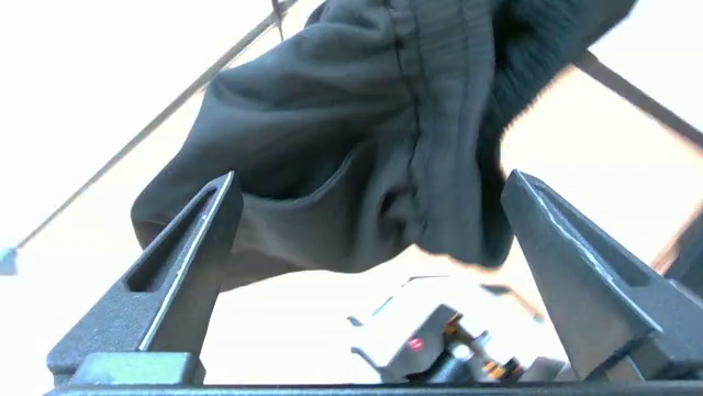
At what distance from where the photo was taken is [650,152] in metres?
1.375

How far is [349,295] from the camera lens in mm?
1173

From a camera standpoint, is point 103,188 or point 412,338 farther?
point 103,188

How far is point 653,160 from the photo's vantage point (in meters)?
1.367

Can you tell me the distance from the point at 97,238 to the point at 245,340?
629 mm

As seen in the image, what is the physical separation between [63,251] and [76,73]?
59.3 centimetres

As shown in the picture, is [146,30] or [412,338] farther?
[146,30]

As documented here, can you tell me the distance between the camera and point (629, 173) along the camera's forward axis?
1.352m

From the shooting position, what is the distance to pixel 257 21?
4.666 feet

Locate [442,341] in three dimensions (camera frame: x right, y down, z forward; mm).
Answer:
(258, 389, 966)

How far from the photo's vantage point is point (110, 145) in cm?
126.2

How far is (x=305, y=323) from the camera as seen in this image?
45.49 inches

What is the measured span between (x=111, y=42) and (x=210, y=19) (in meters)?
0.388

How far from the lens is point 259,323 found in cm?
115.1

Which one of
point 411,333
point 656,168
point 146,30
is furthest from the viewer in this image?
point 656,168

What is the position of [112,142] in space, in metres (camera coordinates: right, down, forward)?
(-0.830, -0.195, 1.265)

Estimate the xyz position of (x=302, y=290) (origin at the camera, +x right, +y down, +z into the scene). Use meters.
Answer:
(-0.147, 0.310, 1.193)

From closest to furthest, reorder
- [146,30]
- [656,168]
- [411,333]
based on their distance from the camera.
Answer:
1. [411,333]
2. [146,30]
3. [656,168]

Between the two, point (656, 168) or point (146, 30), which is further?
point (656, 168)

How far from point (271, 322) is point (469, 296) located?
62.4 cm

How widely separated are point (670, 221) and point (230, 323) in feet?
5.152

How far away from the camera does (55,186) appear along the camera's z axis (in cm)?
121.6

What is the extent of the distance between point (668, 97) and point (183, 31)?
5.951 feet
